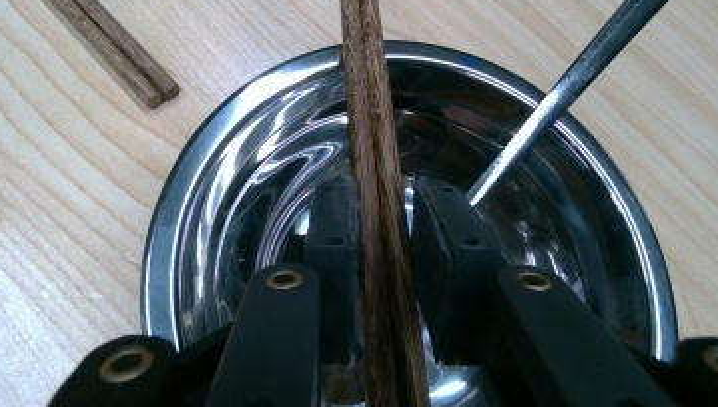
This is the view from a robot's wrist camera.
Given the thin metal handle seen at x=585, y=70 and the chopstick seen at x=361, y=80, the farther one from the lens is the thin metal handle.
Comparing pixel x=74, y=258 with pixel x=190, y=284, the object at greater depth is pixel x=74, y=258.
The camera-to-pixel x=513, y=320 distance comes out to 6.4 cm.
